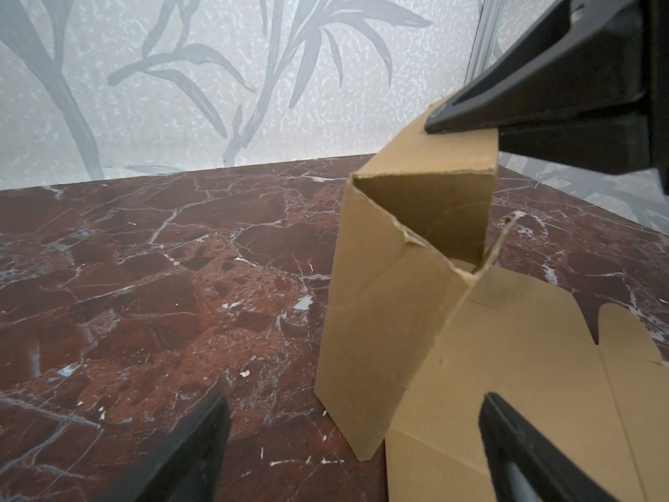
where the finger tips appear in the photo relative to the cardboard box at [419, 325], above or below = below
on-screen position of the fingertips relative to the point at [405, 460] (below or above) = above
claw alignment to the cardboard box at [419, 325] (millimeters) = 24 to the right; 16 up
